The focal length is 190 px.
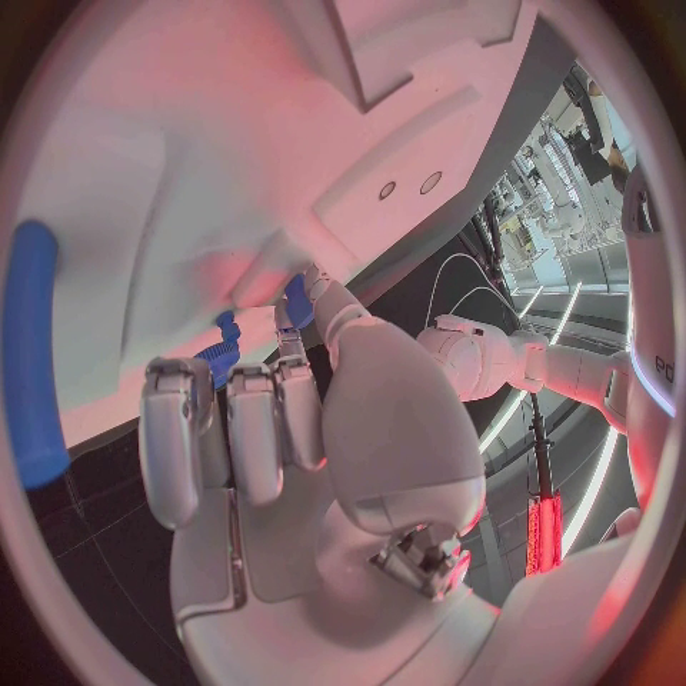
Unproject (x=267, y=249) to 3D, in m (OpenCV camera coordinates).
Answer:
(-0.037, -0.041, 0.097)

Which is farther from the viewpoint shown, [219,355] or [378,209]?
[219,355]

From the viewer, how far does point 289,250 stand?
0.106 meters

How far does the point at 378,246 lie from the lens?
18.8 centimetres

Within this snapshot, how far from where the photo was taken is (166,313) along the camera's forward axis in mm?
76

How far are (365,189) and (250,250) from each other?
67 mm

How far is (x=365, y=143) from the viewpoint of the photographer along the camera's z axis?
0.235 feet

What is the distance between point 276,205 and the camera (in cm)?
7.5

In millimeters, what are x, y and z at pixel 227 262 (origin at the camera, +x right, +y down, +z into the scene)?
(-54, -32, 84)

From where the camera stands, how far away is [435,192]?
0.144 meters

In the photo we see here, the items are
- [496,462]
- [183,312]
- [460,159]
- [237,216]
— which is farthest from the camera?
[496,462]

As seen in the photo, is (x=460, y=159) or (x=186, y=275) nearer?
(x=186, y=275)

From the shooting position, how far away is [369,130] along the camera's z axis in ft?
0.216

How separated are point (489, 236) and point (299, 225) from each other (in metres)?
0.755

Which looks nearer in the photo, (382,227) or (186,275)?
(186,275)

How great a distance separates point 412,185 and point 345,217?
56 millimetres

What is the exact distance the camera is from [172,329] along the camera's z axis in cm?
8.9

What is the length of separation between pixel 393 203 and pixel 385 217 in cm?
1.5

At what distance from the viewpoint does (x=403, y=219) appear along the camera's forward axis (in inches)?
6.36

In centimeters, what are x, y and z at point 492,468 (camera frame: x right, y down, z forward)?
(255.0, 164.6, 227.3)

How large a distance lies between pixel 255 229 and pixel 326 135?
0.046 meters

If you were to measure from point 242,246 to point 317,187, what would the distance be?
43 mm

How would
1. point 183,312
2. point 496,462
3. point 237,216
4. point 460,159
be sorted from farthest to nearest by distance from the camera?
1. point 496,462
2. point 460,159
3. point 183,312
4. point 237,216
